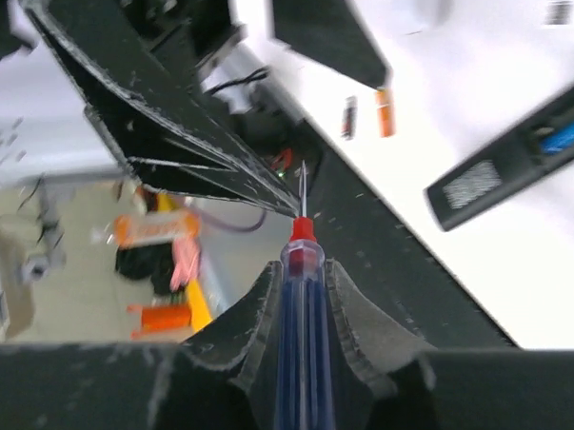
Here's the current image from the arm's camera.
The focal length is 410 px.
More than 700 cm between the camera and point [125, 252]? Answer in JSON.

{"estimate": false}

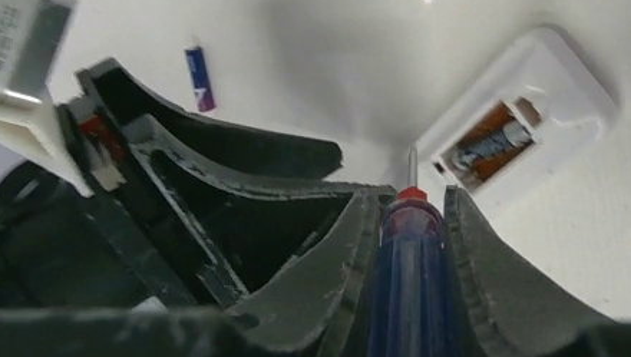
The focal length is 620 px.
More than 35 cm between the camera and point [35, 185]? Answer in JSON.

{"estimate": false}

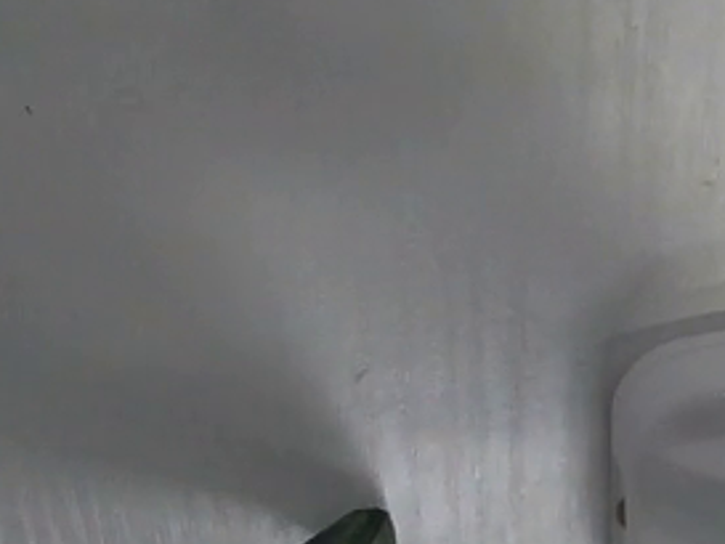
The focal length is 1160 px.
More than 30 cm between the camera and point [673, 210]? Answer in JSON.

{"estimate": false}

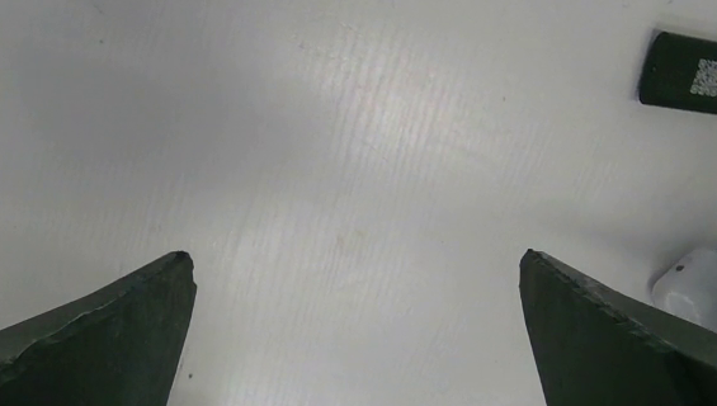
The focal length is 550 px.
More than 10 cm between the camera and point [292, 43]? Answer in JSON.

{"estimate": true}

